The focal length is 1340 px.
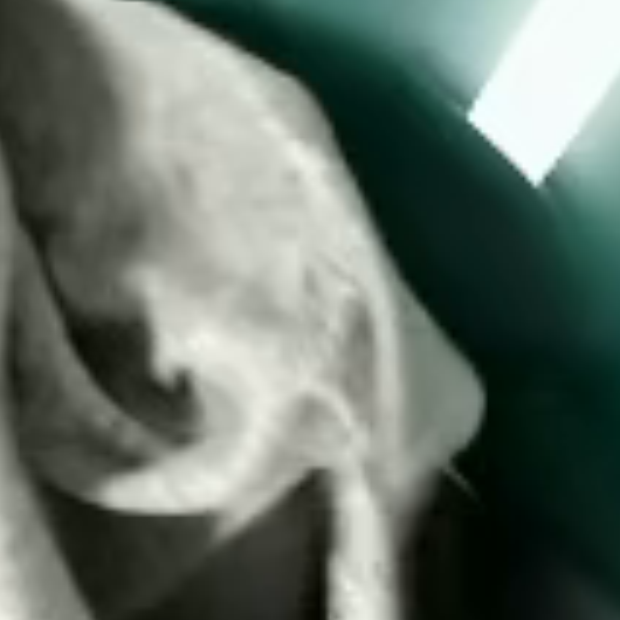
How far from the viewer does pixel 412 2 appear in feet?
0.539

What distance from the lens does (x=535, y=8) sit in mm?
158

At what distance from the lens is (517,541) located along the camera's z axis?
139mm

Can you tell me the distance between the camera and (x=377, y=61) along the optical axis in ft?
0.546

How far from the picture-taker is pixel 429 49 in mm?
163

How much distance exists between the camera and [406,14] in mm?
165

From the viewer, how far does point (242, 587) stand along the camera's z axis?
0.129m

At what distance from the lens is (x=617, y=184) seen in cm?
15.3

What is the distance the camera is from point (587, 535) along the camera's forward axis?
0.536ft
